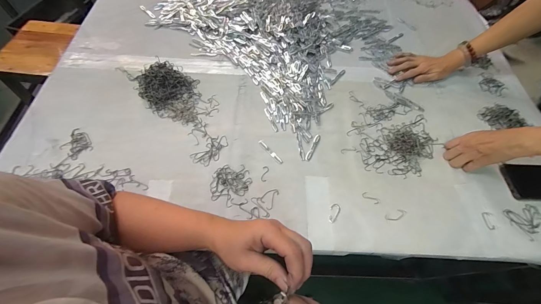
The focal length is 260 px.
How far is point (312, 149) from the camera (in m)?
0.556
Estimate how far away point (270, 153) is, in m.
0.549
